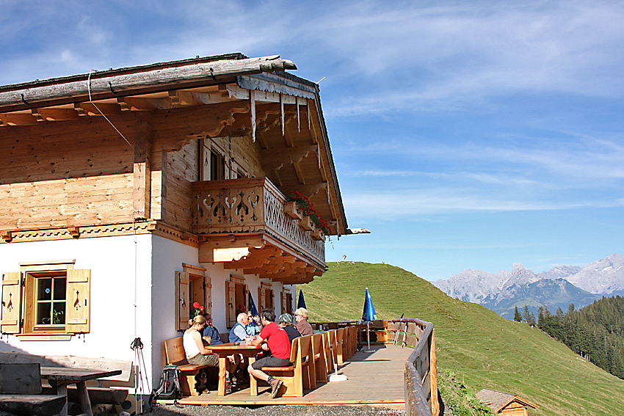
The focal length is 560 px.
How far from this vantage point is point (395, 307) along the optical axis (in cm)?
7206

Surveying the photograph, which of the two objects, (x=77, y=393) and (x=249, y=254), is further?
(x=249, y=254)

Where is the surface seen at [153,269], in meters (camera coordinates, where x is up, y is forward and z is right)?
(-1.10, 10.09, -2.85)

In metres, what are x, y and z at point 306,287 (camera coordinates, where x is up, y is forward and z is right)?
(-9.13, 64.25, -0.63)

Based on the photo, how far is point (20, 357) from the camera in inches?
404

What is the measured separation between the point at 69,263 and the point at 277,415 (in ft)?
16.0

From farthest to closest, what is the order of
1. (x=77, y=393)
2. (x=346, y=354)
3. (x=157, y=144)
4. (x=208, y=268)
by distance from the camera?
(x=346, y=354)
(x=208, y=268)
(x=157, y=144)
(x=77, y=393)

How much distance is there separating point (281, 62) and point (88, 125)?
4568 mm

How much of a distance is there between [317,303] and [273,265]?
39.7 metres

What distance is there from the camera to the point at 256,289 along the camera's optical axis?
1753 centimetres

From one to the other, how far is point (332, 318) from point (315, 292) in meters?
14.5

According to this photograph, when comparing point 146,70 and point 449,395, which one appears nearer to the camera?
point 146,70

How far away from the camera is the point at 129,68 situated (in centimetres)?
973

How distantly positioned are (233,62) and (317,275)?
49.5ft

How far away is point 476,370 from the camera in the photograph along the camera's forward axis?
53156mm

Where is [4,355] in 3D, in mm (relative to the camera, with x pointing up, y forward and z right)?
(-2714, 10359, -5650)

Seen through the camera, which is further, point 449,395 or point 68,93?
point 449,395

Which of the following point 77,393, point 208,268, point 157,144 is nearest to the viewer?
point 77,393

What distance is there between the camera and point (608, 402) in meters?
57.5

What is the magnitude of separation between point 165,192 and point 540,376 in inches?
2343

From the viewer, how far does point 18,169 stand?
36.8 feet

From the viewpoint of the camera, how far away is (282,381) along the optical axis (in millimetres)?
9539

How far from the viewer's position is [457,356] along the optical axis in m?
55.1
